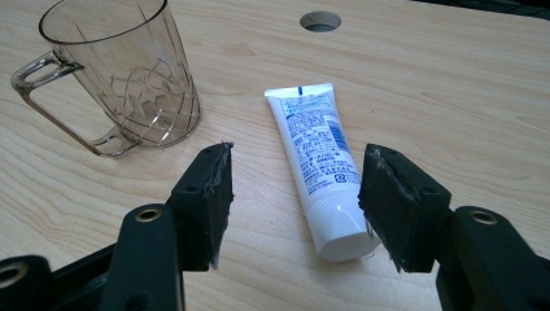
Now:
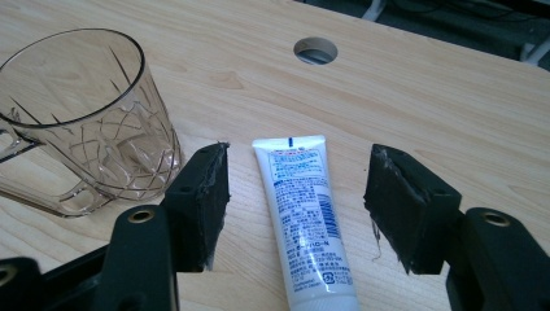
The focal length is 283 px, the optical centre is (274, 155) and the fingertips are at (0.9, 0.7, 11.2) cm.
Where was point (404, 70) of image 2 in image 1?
[406, 31]
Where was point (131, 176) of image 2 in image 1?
[154, 128]
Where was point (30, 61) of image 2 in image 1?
[69, 8]
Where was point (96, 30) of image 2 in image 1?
out of view
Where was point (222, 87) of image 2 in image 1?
[235, 55]
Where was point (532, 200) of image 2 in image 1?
[543, 127]
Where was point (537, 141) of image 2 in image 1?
[545, 79]
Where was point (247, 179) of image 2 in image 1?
[261, 124]
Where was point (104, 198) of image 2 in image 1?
[131, 143]
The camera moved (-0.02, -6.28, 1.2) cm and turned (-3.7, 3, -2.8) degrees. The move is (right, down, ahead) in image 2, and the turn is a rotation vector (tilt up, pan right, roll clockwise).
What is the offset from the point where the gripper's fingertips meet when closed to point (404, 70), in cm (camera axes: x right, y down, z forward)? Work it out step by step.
In image 1: (406, 31)
Lens distortion: small
Without the rotation = (406, 31) rotated by (3.7, -3, 2.8) degrees = (398, 18)
Shift in y = 18 - 70 = -52 px
Pixels from centre = 18 - 155 = -137 px
Depth = (focal length * move down - pixels from centre * move ahead) / shift = (283 * (-6.28) - (-137) * 1.2) / (-52) = (-1777.24 - (-164.4)) / (-52) = -1612.84 / (-52) = 31.0 cm
Right of the camera = (x - centre x) * depth / focal length = (404 - 274) * 31.0 / 283 = 14.2 cm
Down from the camera = (y - centre y) * depth / focal length = (70 - 155) * 31.0 / 283 = -9.3 cm
Offset = (right, down, depth) - fingertips = (14.2, -9.3, 31.0) - (0.9, 0.7, 11.2) = (13.3, -10.0, 19.8) cm
Between the fingers? no
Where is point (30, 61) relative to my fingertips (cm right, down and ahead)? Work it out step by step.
In image 1: (69, 8)
Lens distortion: small
Without the rotation = (69, 8) rotated by (3.7, -3, 2.8) degrees = (45, -34)
Shift in y = -34 - 61 = -95 px
Pixels from centre = -34 - 155 = -189 px
Depth = (focal length * move down - pixels from centre * move ahead) / shift = (283 * (-6.28) - (-189) * 1.2) / (-95) = (-1777.24 - (-226.8)) / (-95) = -1550.44 / (-95) = 16.3 cm
Right of the camera ≈ -14.2 cm
Down from the camera ≈ -5.5 cm
Offset = (right, down, depth) - fingertips = (-14.2, -5.5, 16.3) - (0.9, 0.7, 11.2) = (-15.1, -6.2, 5.1) cm
Between the fingers? no
